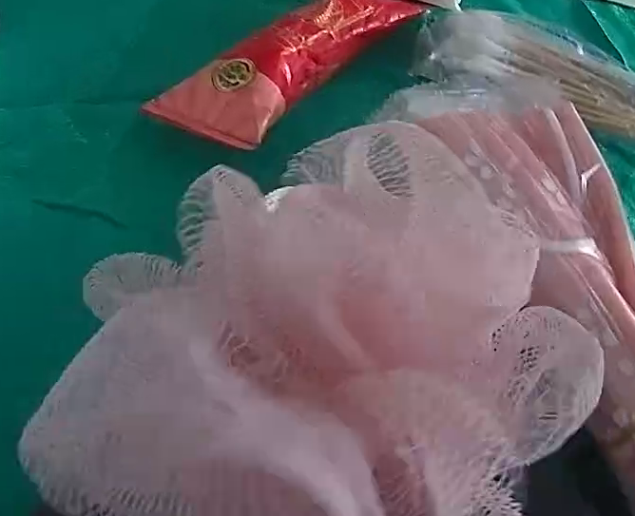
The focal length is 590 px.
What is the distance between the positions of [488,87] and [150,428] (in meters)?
0.147

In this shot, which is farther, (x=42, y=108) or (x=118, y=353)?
(x=42, y=108)

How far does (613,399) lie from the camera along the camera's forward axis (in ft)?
0.400

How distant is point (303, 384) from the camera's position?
0.084 m

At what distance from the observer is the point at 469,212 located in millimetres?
100

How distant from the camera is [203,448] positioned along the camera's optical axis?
7.5cm

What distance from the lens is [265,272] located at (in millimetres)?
90

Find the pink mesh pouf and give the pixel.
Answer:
(323, 398)

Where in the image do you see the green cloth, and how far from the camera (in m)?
(133, 18), 0.203 m

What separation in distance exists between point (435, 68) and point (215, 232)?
12.4 cm

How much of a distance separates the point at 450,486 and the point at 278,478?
0.081 feet

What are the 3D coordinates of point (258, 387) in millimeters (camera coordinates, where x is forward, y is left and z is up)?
(82, 8, -18)

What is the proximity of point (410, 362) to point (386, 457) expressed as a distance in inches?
0.62

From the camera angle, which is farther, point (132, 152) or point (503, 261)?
point (132, 152)

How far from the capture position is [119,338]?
86 millimetres

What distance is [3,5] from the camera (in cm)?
20.3

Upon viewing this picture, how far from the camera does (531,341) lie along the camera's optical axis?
0.092m

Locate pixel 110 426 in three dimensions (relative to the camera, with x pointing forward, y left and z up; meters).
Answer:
(0.078, 0.030, -0.024)
